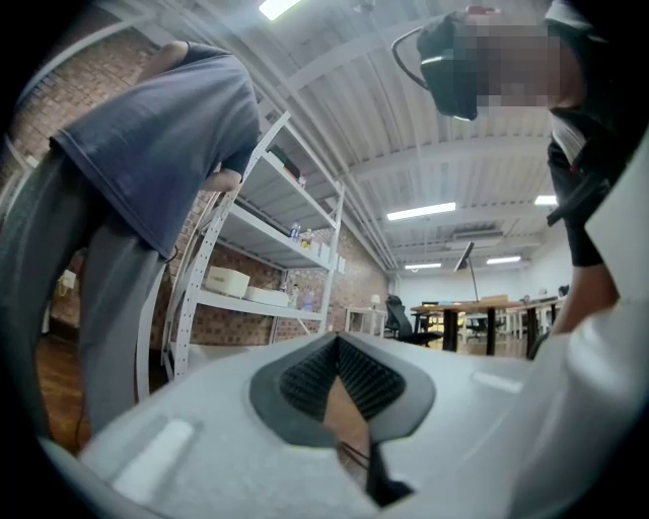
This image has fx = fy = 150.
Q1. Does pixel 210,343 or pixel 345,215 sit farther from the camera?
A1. Pixel 345,215

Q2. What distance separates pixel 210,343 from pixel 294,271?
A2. About 113 cm

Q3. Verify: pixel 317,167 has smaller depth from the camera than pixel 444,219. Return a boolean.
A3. True

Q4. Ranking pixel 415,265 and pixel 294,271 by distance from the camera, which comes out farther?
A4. Pixel 415,265

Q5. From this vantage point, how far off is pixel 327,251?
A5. About 239 cm

